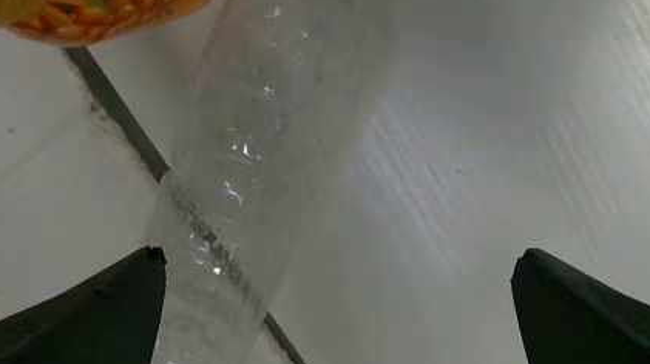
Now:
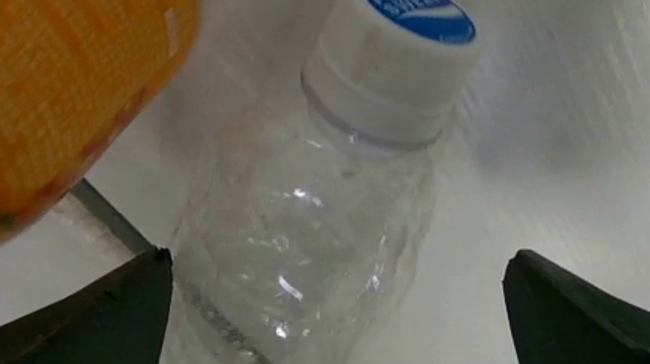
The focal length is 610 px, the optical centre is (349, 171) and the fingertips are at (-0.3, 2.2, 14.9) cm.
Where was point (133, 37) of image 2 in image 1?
out of view
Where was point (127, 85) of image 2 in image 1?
out of view
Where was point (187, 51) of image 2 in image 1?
out of view
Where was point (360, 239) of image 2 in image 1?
[325, 74]
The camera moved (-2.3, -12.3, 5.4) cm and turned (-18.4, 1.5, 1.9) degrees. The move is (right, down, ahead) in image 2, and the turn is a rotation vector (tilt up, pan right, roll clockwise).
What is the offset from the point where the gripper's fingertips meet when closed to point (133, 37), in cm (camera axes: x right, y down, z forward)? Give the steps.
Same point in image 1: out of view, so can't triangulate
Depth by eye ≈ 13.1 cm
Right of the camera = (x - centre x) × depth / focal length = (133 - 349) × 13.1 / 610 = -4.6 cm
Down from the camera = (y - centre y) × depth / focal length = (37 - 171) × 13.1 / 610 = -2.9 cm
From the fingertips = (right, down, depth) - fingertips = (-4.6, -2.9, 13.1) - (-0.3, 2.2, 14.9) = (-4.3, -5.1, -1.8) cm
Between the fingers? no
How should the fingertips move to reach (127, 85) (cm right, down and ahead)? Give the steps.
Same point in image 1: out of view, so can't triangulate
Depth by eye ≈ 13.3 cm
Right of the camera = (x - centre x) × depth / focal length = (127 - 349) × 13.3 / 610 = -4.8 cm
Down from the camera = (y - centre y) × depth / focal length = (85 - 171) × 13.3 / 610 = -1.9 cm
From the fingertips = (right, down, depth) - fingertips = (-4.8, -1.9, 13.3) - (-0.3, 2.2, 14.9) = (-4.5, -4.1, -1.6) cm
Between the fingers? no
